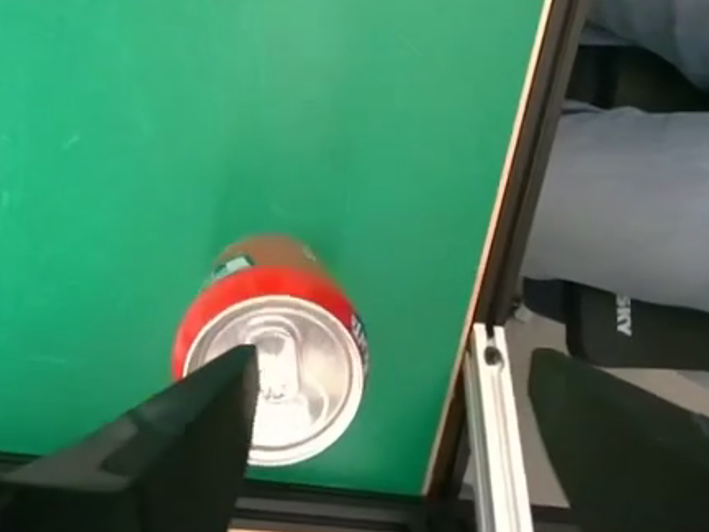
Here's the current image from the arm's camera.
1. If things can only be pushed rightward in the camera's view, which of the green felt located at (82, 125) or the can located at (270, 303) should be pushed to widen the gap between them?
The can
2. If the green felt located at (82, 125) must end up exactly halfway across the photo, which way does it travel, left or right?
Right
